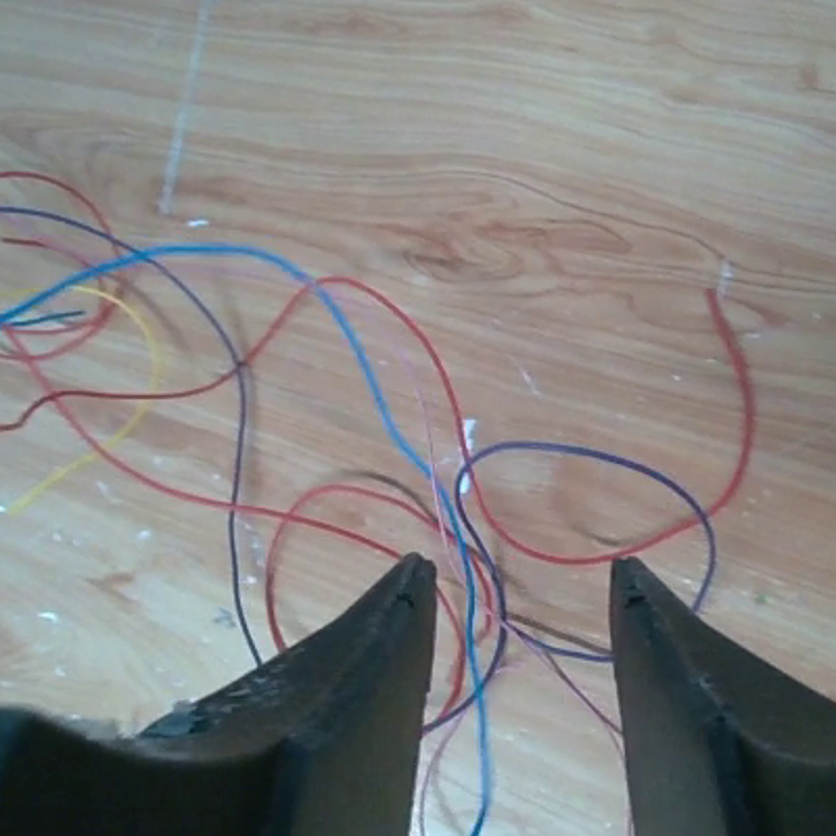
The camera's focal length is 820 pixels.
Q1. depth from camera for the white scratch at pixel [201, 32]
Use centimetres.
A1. About 34.3 cm

